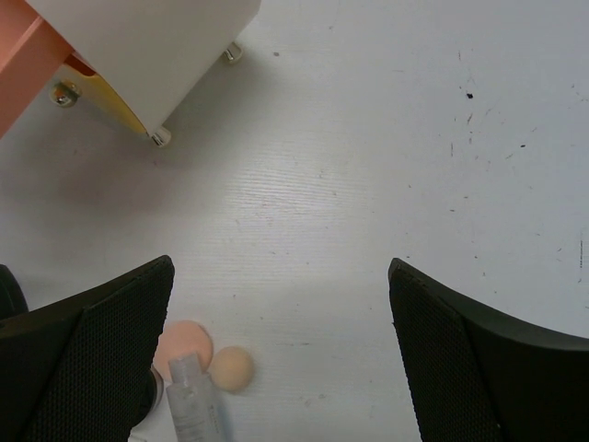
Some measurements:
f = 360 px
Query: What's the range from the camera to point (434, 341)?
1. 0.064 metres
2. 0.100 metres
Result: 2
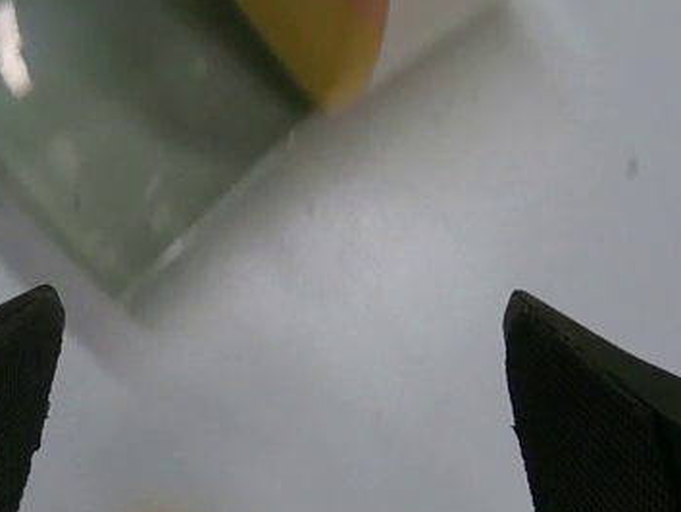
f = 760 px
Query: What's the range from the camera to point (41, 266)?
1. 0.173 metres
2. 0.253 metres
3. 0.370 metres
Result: 3
